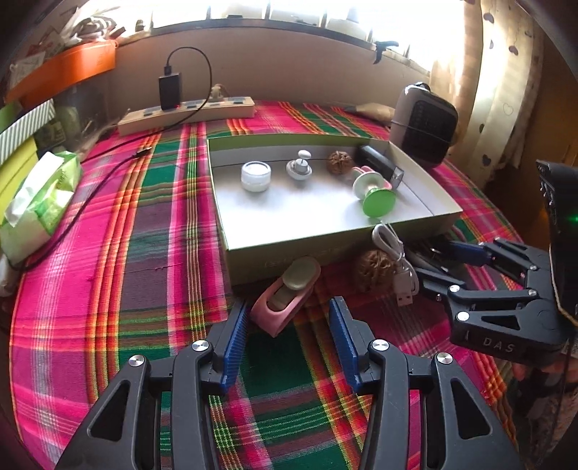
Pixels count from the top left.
Query: whats closer to the camera the power strip @ 188,114 or the white jar @ 255,175
Result: white jar
Query: how far away is the walnut @ 340,162 from the camera in this shot
Answer in millimeters. Digits only.
Result: 220
Query: Which one is deeper in the image, the green-and-white spool @ 374,192 or pixel 202,368?
Result: green-and-white spool @ 374,192
Query: Estimate the camera's range to the shallow green-rimmed box @ 289,250. Answer in millimeters. Digits only.
Result: 124
Query: For my depth test, please say which of the grey-green insert @ 285,293 and the dark heater @ 423,127 is the farther object.
Result: dark heater
